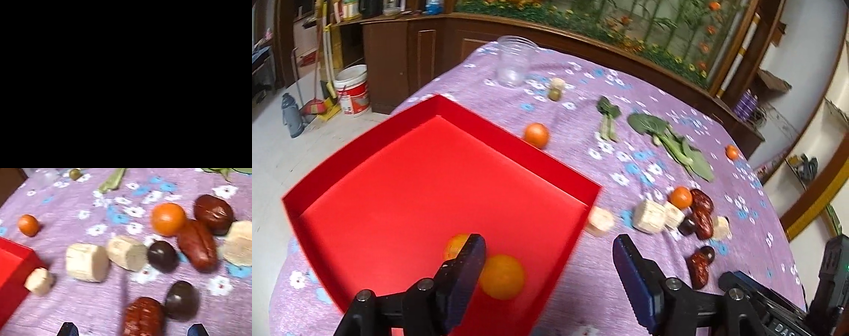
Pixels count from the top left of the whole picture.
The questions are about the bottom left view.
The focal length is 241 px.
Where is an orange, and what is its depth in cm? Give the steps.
Location: (167, 219)
Opposite edges: (155, 233), (179, 205)
Apparent span = sqrt((179 - 155)^2 + (233 - 205)^2) = 37 px
Real span ≈ 3.5 cm
Depth = focal length * real span / apparent span = 241 * 3.5 / 37 = 22.8 cm
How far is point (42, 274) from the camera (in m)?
0.242
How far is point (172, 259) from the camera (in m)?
0.197
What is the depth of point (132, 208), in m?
0.289
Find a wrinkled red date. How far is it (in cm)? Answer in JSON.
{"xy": [143, 328], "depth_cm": 15.3}
